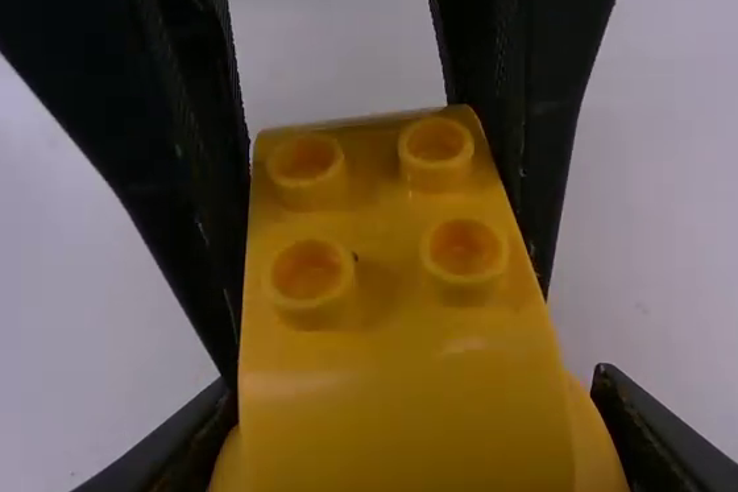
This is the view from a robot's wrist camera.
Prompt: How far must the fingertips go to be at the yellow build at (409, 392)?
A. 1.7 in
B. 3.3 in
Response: A

